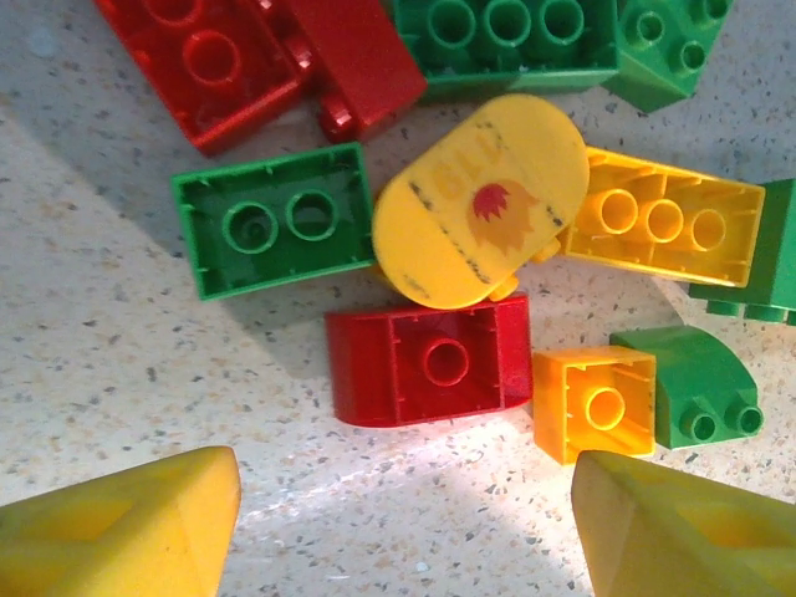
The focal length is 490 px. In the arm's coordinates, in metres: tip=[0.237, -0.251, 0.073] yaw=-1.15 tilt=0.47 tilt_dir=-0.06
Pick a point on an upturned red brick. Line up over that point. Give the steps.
Upturned red brick: at (429, 361)
Where the gripper would land: (371, 413)
Error right in the image ≈ 0.017 m
Error up in the image ≈ 0.014 m
Image right, in the arm's axes = (cos(yaw), sin(yaw)) = (cos(-1.15), sin(-1.15)) = (0.408, -0.913)
Image up, in the arm's axes = (-sin(yaw), cos(yaw)) = (0.913, 0.408)
Move = error right * image right + error up * image up = 0.017 * (0.408, -0.913) + 0.014 * (0.913, 0.408) = (0.020, -0.010) m
New position = tip + move = (0.237, -0.251) + (0.020, -0.010) = (0.257, -0.261) m
Distance to move = sqrt(0.020^2 + (-0.010)^2) = 0.022 m
Lined up already (within 0.02 m)? 0.022 >= 0.02, so no
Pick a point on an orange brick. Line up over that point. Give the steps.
Orange brick: at (595, 401)
Where the gripper would land: (371, 413)
Error right in the image ≈ 0.070 m
Error up in the image ≈ -0.001 m
Image right, in the arm's axes = (cos(yaw), sin(yaw)) = (cos(-1.15), sin(-1.15)) = (0.408, -0.913)
Image up, in the arm's axes = (-sin(yaw), cos(yaw)) = (0.913, 0.408)
Move = error right * image right + error up * image up = 0.070 * (0.408, -0.913) + (-0.001) * (0.913, 0.408) = (0.028, -0.064) m
New position = tip + move = (0.237, -0.251) + (0.028, -0.064) = (0.265, -0.315) m
Distance to move = sqrt(0.028^2 + (-0.064)^2) = 0.070 m
Lined up already (within 0.02 m)? 0.070 >= 0.02, so no
